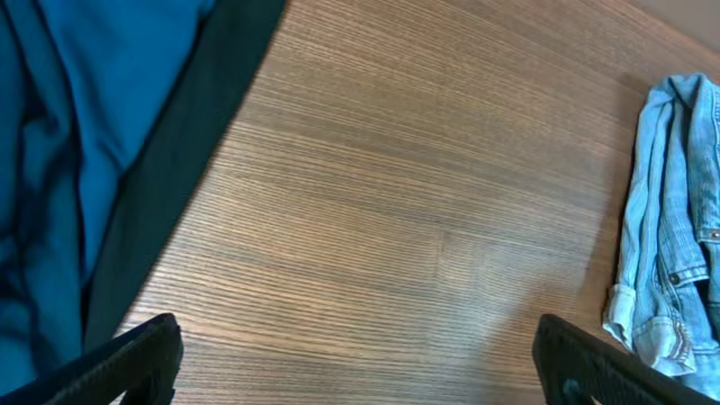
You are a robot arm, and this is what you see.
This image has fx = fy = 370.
Q1. To grab the dark blue cloth at (93,52), do I steer left or right? Answer in a sentence.
A1. Relative to the end effector, the dark blue cloth at (93,52) falls on the left.

Q2. Please report the distance between the fingertips and the denim at (660,320). Answer in a sentence.
A2. From the fingertips, the distance to the denim at (660,320) comes to 31.8 centimetres.

Q3. how far ahead of the gripper tips is the dark blue cloth at (93,52) along its axis
Answer in a sentence.
A3. The dark blue cloth at (93,52) lies ahead of the gripper tips, along the gripper axis, by 14.0 centimetres.

Q4. In the hand cam, gripper up or down to aim squarely at the dark blue cloth at (93,52)? Answer in a sentence.
A4. To aim directly at the dark blue cloth at (93,52), the end effector must shift, in its own camera frame, up.

